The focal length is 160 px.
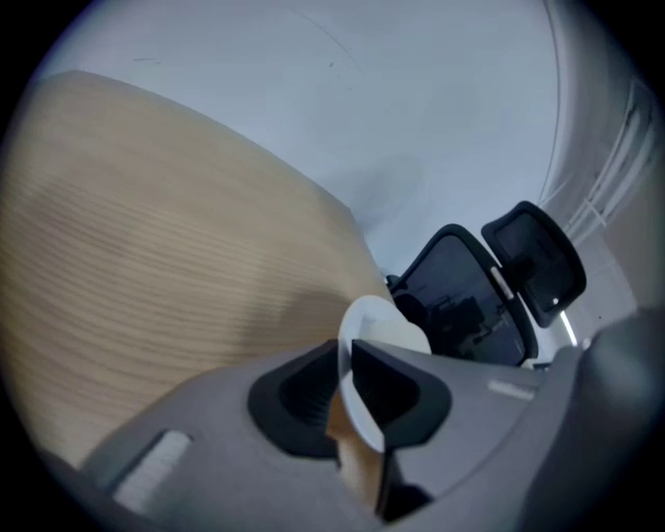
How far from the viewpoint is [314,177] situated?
360mm

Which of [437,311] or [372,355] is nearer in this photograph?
[372,355]

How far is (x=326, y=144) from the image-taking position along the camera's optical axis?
0.989 feet

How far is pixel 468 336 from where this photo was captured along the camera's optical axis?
1.190ft

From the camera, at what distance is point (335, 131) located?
281 millimetres

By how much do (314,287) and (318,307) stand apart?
0.024 metres

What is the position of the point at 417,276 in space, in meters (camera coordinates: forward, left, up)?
(0.566, -0.314, -0.046)

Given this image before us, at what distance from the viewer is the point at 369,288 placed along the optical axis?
28.4cm

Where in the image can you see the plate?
(375, 336)

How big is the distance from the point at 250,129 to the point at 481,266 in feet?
2.149

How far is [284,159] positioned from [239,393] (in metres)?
0.392

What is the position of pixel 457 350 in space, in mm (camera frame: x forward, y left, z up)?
(377, -376, -265)

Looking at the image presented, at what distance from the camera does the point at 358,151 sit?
33.1 centimetres

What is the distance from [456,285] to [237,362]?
1.840 ft

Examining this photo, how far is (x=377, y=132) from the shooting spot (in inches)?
11.91

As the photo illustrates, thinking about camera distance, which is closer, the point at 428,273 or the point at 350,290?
the point at 350,290

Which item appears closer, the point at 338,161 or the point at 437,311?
the point at 338,161

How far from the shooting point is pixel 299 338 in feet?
0.425
